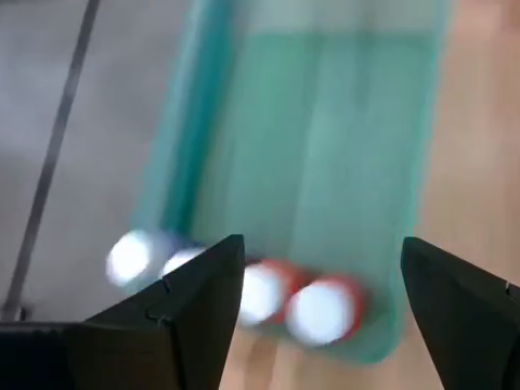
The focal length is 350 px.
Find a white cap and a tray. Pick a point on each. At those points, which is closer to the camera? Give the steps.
White cap: at (320, 314), depth ≈ 16.1 cm
Tray: at (284, 167), depth ≈ 29.0 cm
Depths: 16.1 < 29.0
Answer: white cap
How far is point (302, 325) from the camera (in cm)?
16.2
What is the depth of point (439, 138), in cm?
26.0
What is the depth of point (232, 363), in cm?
26.8
